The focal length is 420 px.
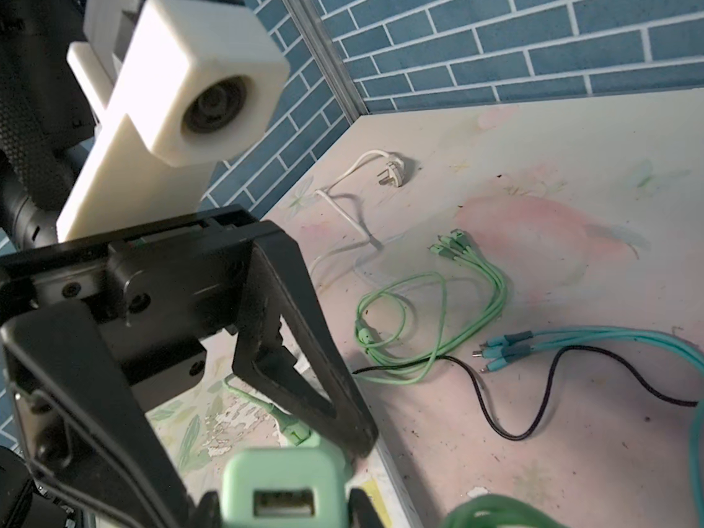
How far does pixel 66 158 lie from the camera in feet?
0.529

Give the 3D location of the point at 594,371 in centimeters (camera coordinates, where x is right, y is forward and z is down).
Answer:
(15.9, 31.4, 6.8)

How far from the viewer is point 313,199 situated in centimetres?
70.3

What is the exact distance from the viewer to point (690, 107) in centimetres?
44.1

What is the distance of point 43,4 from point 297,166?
728mm

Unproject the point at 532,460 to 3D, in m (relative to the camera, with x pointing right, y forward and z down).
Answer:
(0.112, 0.292, 0.118)

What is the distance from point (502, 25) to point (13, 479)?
754 millimetres

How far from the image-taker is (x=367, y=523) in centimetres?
8.2

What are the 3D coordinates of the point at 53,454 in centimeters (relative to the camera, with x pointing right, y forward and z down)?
(-9.4, 11.7, 5.7)

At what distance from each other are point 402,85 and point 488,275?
1.552 feet

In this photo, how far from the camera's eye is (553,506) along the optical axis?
0.886ft

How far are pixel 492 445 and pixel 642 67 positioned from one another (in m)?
0.422

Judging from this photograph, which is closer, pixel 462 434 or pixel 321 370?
pixel 321 370

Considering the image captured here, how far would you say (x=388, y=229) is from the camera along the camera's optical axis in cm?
54.1

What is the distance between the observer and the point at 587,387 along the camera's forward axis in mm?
309

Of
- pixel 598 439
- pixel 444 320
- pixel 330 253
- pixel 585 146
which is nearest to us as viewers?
pixel 598 439

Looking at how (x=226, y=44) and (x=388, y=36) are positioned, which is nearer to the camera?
(x=226, y=44)

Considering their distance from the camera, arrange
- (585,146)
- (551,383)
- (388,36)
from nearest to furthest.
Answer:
(551,383) → (585,146) → (388,36)

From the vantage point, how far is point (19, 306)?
112mm

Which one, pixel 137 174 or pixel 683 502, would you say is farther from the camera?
pixel 683 502

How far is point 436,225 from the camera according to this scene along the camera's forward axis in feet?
1.639

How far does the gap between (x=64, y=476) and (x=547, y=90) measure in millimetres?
644

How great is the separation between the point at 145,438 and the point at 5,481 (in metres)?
0.447
